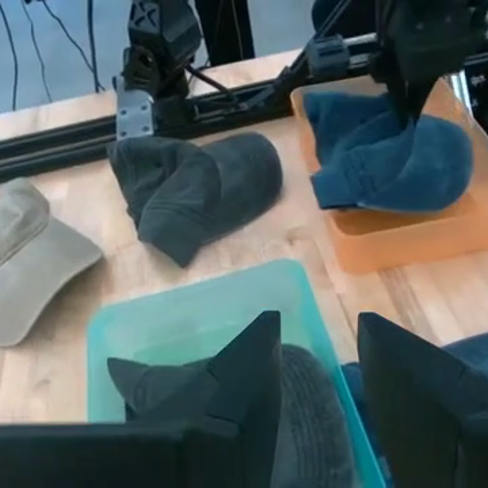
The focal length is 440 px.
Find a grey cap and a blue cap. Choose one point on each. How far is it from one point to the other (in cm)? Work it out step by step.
Grey cap: at (311, 408), depth ≈ 32.2 cm
Blue cap: at (392, 156), depth ≈ 39.5 cm
Difference across the image ≈ 21.6 cm
Depth difference = 39.5 − 32.2 = 7.3 cm
Distance = √(difference across the image² + depth difference²) = √(21.6² + 7.3²) = 22.8 cm
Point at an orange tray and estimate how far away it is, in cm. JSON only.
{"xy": [433, 231], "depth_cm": 41.2}
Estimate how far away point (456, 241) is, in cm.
43.0
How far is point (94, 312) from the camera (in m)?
0.45
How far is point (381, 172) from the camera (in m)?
0.40
